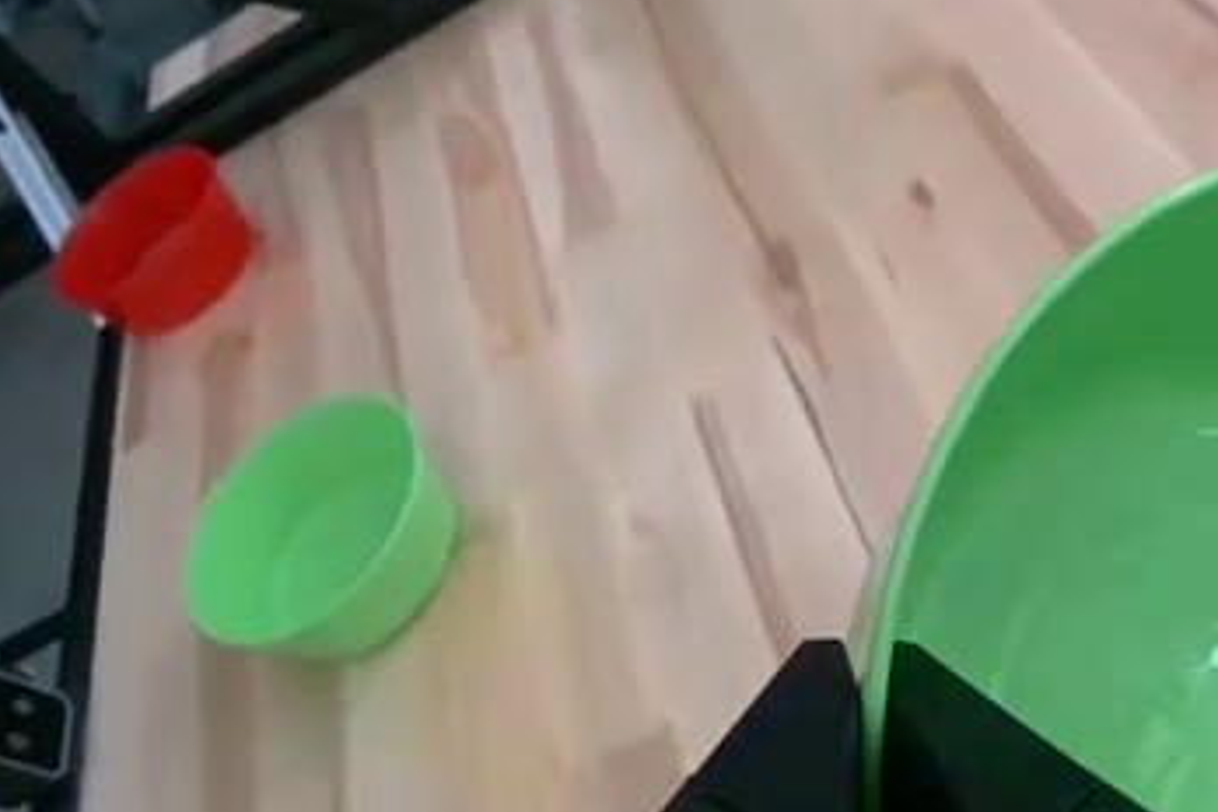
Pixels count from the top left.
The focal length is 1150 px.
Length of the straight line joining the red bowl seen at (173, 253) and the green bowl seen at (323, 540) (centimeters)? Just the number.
23.6

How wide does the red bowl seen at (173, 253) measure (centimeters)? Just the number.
10.0

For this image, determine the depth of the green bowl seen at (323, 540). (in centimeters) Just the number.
51.7

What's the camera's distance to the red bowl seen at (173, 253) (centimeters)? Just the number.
63.4

